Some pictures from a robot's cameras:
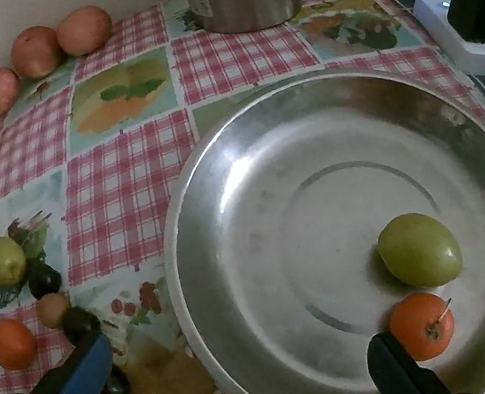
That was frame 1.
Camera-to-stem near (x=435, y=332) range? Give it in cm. 12.4 centimetres
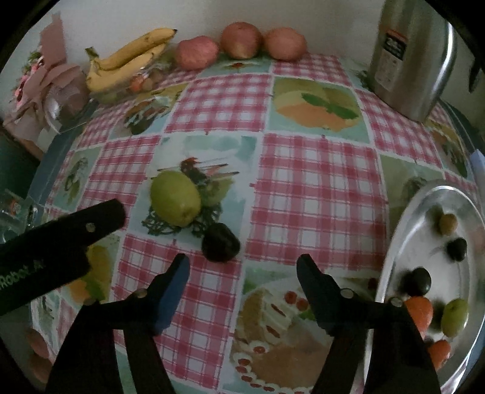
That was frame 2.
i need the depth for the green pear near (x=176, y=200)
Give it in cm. 12.9 centimetres
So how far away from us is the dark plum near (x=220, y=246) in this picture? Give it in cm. 12.3 centimetres
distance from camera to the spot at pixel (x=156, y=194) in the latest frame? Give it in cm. 13.3 centimetres
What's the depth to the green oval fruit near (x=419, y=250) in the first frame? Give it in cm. 14.3 centimetres
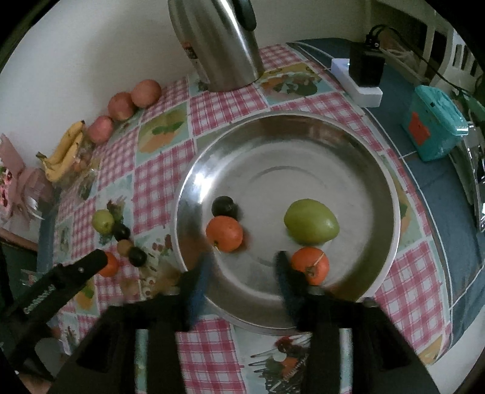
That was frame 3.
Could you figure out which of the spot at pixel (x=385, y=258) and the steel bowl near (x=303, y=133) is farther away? The steel bowl near (x=303, y=133)
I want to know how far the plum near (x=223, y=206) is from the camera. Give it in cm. 18.9 centimetres
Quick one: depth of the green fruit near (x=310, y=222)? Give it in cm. 14.8 centimetres
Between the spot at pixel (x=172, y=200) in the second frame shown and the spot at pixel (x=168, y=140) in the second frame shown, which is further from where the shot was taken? The spot at pixel (x=168, y=140) in the second frame shown
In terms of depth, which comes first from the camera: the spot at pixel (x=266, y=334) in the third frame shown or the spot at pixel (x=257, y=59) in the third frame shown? The spot at pixel (x=266, y=334) in the third frame shown
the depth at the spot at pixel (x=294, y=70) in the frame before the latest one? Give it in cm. 21.4 centimetres
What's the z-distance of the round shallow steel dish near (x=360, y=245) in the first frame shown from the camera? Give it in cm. 18.3 centimetres
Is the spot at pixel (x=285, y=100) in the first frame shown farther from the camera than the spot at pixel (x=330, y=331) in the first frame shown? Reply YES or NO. YES
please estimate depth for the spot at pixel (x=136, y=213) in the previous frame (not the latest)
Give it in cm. 16.8 centimetres
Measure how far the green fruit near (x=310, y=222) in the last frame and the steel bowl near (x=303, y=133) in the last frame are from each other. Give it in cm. 11.3 centimetres
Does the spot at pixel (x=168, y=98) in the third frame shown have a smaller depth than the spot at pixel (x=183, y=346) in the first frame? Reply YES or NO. NO
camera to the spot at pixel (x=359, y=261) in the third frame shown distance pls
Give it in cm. 14.6 centimetres
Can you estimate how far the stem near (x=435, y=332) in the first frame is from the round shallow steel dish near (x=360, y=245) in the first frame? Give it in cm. 7.2 centimetres
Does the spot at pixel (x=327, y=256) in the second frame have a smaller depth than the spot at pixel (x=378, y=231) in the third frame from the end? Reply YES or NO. YES
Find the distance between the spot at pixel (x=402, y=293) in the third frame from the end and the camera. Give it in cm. 16.4 centimetres
